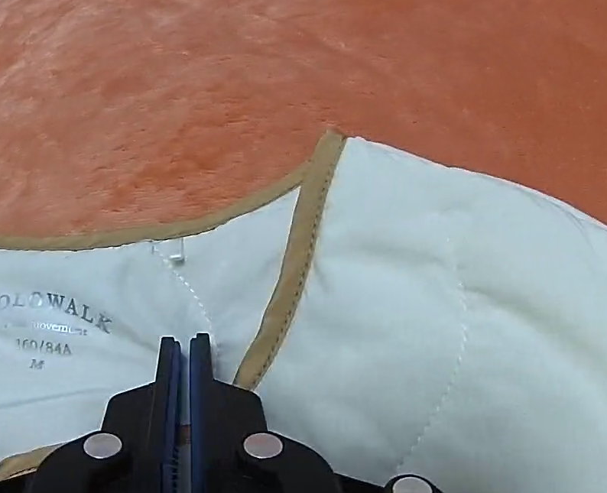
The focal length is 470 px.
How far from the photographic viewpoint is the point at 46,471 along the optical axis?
0.061 meters

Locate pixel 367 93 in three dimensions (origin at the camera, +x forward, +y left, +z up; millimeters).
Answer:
(158, -24, 52)

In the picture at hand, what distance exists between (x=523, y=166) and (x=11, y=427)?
16.8 cm

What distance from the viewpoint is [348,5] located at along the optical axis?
18.8 centimetres

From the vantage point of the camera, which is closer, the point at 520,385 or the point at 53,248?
the point at 520,385

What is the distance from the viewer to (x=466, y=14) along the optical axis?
0.182m

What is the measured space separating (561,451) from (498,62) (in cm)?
13.8

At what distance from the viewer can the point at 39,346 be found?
113 millimetres

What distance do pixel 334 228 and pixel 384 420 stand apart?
52mm

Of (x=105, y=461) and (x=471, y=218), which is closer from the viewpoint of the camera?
(x=105, y=461)

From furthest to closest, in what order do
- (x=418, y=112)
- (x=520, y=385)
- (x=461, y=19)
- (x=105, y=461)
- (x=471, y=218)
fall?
(x=461, y=19)
(x=418, y=112)
(x=471, y=218)
(x=520, y=385)
(x=105, y=461)

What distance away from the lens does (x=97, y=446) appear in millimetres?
70

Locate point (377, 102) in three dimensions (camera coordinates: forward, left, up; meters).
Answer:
(0.156, -0.027, 0.048)

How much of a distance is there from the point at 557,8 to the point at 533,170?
0.116 meters

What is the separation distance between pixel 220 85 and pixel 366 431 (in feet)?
0.418

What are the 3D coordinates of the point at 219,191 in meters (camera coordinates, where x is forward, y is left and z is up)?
(0.140, 0.025, 0.017)

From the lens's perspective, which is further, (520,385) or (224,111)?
(224,111)

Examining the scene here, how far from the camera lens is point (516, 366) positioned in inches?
4.07

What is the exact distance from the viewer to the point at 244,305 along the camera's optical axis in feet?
0.390

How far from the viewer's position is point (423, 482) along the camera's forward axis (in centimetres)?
7.1

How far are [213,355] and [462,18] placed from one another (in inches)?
6.66

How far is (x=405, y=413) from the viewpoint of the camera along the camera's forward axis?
0.102 meters

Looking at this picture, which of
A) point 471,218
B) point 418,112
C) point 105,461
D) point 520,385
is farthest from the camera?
point 418,112
